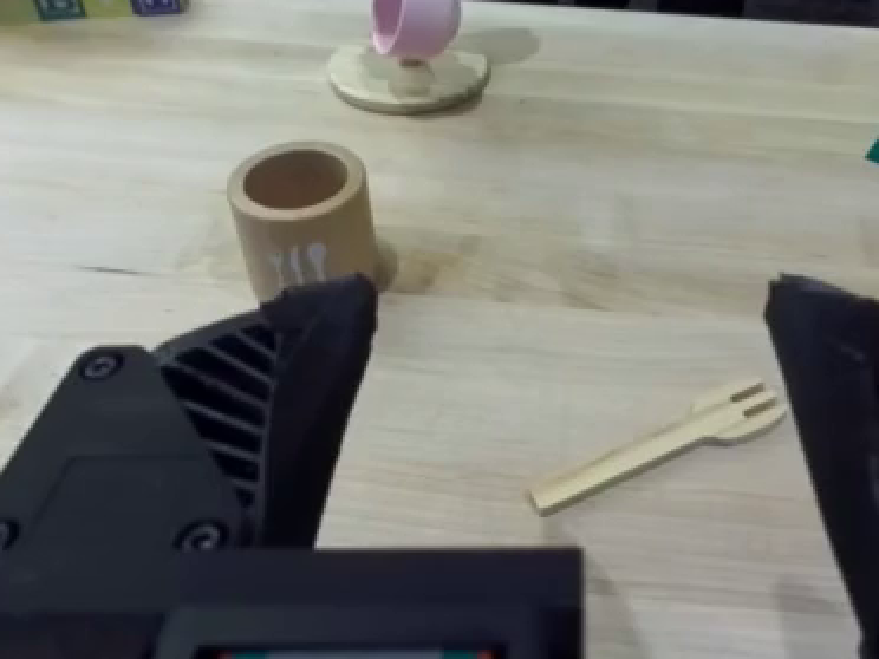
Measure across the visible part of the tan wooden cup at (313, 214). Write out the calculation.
Real size ≈ 5.5 cm
Endpoints: (236, 230), (369, 204)
Size in the image = sqrt((369 - 236)^2 + (230 - 204)^2) = 136 px
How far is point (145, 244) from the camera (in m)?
0.424
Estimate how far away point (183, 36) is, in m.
0.586
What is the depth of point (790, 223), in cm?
45.3
